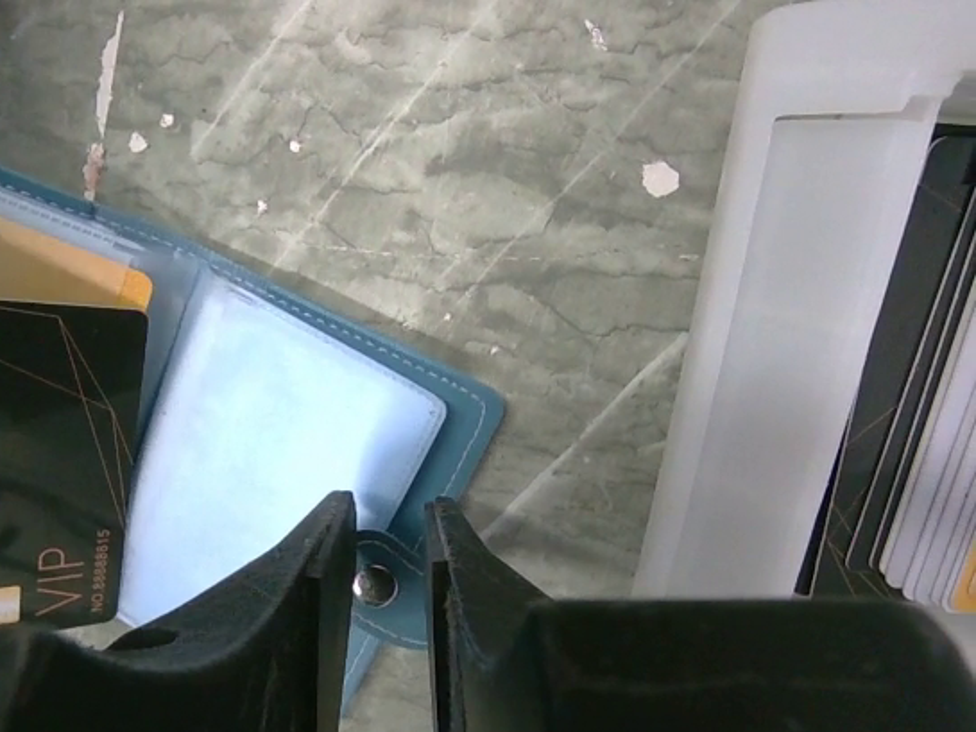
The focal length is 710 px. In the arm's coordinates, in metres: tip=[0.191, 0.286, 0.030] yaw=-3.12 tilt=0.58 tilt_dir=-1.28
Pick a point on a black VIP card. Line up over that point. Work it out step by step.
Black VIP card: pixel (22, 389)
Going straight down, the gripper lands at: (412, 480)
Error right in the image ≈ -0.080 m
Error up in the image ≈ 0.024 m
Image right, in the arm's axes = (cos(yaw), sin(yaw)) = (cos(-3.12), sin(-3.12)) = (-1.000, -0.022)
Image up, in the arm's axes = (-sin(yaw), cos(yaw)) = (0.022, -1.000)
Move = error right × image right + error up × image up = -0.080 × (-1.000, -0.022) + 0.024 × (0.022, -1.000) = (0.081, -0.022) m
New position = tip + move = (0.191, 0.286) + (0.081, -0.022) = (0.272, 0.264) m
Distance to move = √(0.081² + (-0.022)²) = 0.084 m
Already lined up (within 0.02 m)? 0.084 ≥ 0.02, so no
